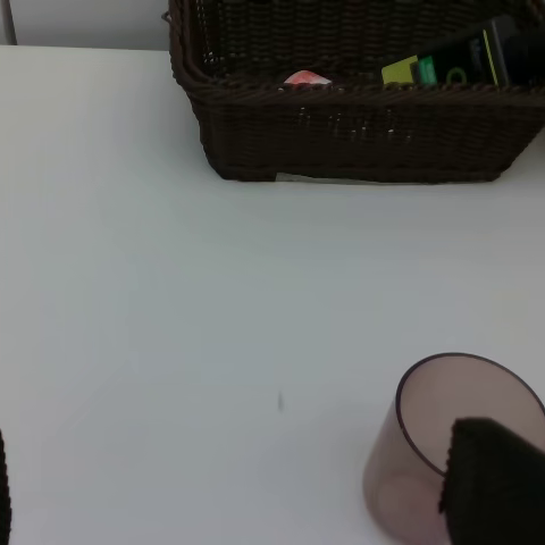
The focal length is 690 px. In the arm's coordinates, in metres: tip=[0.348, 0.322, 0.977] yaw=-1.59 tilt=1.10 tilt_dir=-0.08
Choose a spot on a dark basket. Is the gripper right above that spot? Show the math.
Dark basket: at (361, 130)
Going straight down, the gripper lands: below the picture
Gap right in the picture: about 0.132 m
Gap up in the picture: about 0.342 m
Picture right, in the arm's axes = (cos(yaw), sin(yaw)) = (cos(-1.59), sin(-1.59)) = (-0.019, -1.000)
Picture up, in the arm's axes = (-sin(yaw), cos(yaw)) = (1.000, -0.019)
Move = gap right * picture right + gap up * picture up = 0.132 * (-0.019, -1.000) + 0.342 * (1.000, -0.019) = (0.339, -0.138) m
Goal = tip + move = (0.348, 0.322) + (0.339, -0.138) = (0.687, 0.184) m
Length of the move = sqrt(0.339^2 + (-0.138)^2) = 0.366 m
Lined up (within 0.02 m)? 0.366 >= 0.02, so no
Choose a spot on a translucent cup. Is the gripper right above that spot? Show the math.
Translucent cup: at (444, 388)
Going straight down, the gripper lands: below the picture
Gap right in the picture: about 0.134 m
Gap up in the picture: about 0.118 m
Picture right, in the arm's axes = (cos(yaw), sin(yaw)) = (cos(-1.59), sin(-1.59)) = (-0.019, -1.000)
Picture up, in the arm's axes = (-sin(yaw), cos(yaw)) = (1.000, -0.019)
Move = gap right * picture right + gap up * picture up = 0.134 * (-0.019, -1.000) + 0.118 * (1.000, -0.019) = (0.115, -0.136) m
Goal = tip + move = (0.348, 0.322) + (0.115, -0.136) = (0.463, 0.186) m
Length of the move = sqrt(0.115^2 + (-0.136)^2) = 0.178 m
Lined up (within 0.02 m)? 0.178 >= 0.02, so no
